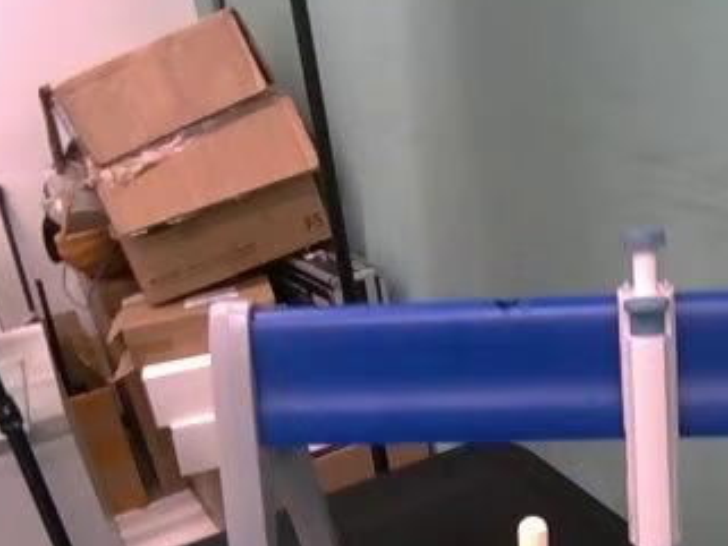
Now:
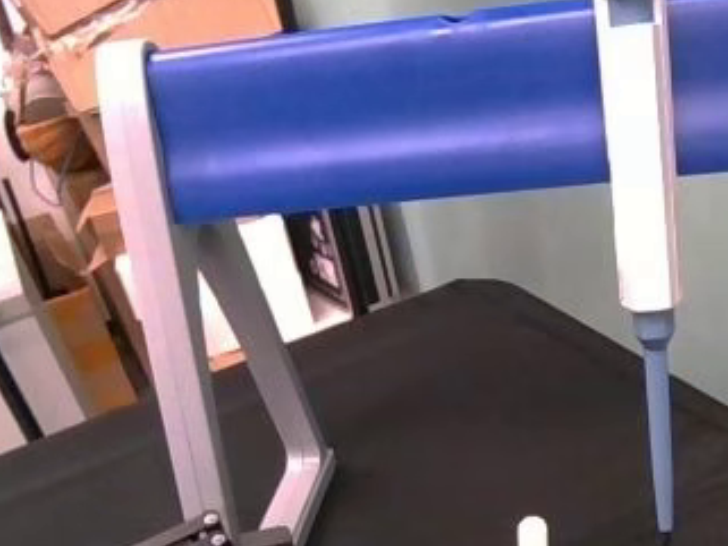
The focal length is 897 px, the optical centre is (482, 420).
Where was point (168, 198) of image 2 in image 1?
[259, 425]
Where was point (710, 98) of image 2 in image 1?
[708, 382]
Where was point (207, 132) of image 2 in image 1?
[296, 378]
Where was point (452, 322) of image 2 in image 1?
[470, 485]
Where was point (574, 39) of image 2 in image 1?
[600, 329]
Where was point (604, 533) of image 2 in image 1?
out of view
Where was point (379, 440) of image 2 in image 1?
out of view
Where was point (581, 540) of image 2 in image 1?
out of view
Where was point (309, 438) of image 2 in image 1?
out of view
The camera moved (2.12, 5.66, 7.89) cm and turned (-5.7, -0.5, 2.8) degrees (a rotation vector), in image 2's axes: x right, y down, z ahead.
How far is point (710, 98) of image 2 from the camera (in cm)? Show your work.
Same point in image 1: (708, 382)
Lens distortion: small
Corrected for the turn = (708, 382) rotated by (5.7, 0.5, -2.8) degrees = (714, 280)
Shift in y = 280 − 98 = 182 px
Pixels from centre = 280 − 420 = -140 px
Depth = (focal length × move down − pixels from centre × move ahead) / shift = (897 × 5.66 − (-140) × 7.89) / 182 = (5077.02 − (-1104.6)) / 182 = 6181.62 / 182 = 34.0 cm
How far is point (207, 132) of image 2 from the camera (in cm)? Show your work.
Same point in image 1: (296, 378)
Lens distortion: small
Corrected for the turn = (296, 378) rotated by (5.7, 0.5, -2.8) degrees = (298, 297)
Shift in y = 297 − 132 = 165 px
Pixels from centre = 297 − 420 = -123 px
Depth = (focal length × move down − pixels from centre × move ahead) / shift = (897 × 5.66 − (-123) × 7.89) / 165 = (5077.02 − (-970.47)) / 165 = 6047.49 / 165 = 36.7 cm
